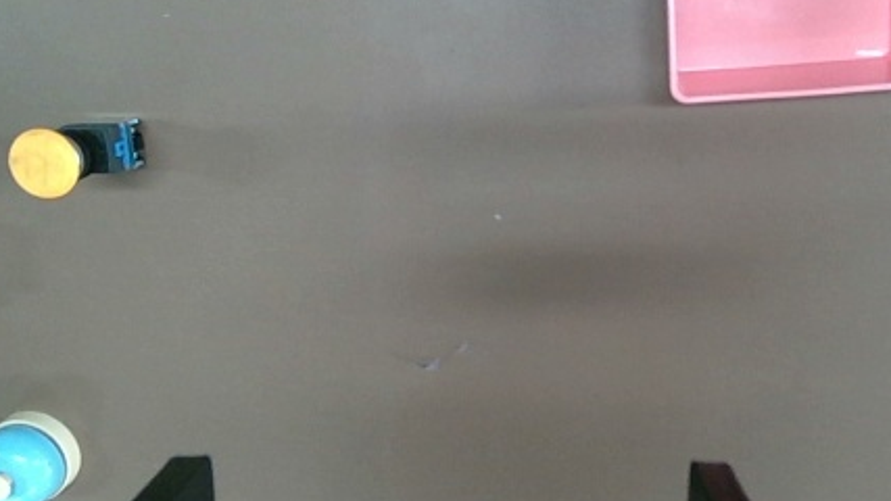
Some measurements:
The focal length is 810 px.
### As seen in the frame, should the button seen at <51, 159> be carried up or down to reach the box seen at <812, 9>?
up

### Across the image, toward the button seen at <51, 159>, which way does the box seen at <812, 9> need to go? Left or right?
left

